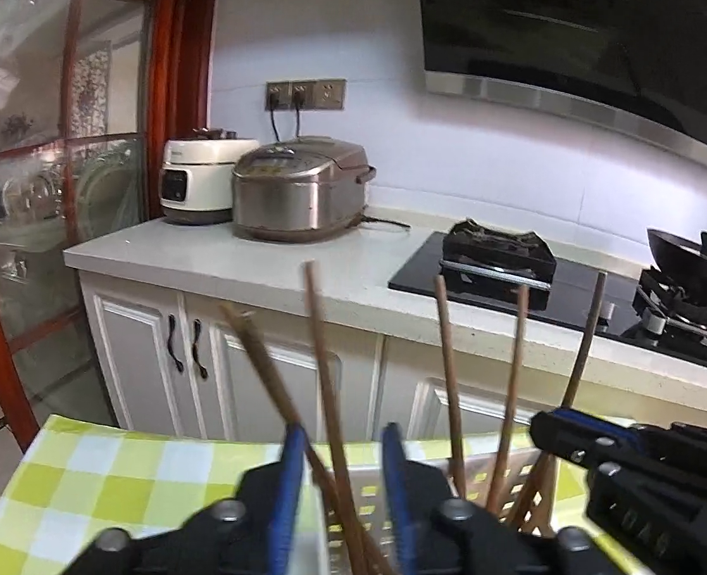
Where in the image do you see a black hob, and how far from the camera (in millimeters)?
(566, 310), 548 millimeters

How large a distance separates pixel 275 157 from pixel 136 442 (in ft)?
1.949

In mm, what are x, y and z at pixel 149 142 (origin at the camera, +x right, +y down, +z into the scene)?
(-656, -497, 1095)

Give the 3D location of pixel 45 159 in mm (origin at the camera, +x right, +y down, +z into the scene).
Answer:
(-812, -380, 769)

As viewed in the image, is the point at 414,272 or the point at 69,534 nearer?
the point at 69,534

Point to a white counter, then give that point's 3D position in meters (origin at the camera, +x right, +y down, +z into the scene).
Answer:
[358, 259], at (0.009, -0.052, 0.713)

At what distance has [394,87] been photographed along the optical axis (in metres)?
0.969

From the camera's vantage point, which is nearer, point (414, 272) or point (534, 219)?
point (414, 272)

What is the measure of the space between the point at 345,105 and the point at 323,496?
1.059 meters

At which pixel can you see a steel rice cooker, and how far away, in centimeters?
[300,190], 74.8 centimeters

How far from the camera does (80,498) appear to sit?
0.270 meters

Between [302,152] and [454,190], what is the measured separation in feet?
1.459

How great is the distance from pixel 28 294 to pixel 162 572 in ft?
3.644

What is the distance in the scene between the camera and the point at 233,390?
0.714 meters

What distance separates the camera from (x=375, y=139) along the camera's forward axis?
1.034 metres

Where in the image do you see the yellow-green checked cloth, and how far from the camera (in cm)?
(91,494), 27.8 cm

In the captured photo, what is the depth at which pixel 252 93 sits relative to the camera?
3.623 feet

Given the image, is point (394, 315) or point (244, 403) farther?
point (244, 403)

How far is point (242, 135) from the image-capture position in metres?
1.160

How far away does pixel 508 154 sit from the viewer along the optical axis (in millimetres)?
923

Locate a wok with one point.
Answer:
[692, 254]

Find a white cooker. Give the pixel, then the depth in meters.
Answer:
(199, 180), 0.881 meters

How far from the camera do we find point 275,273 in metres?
0.623
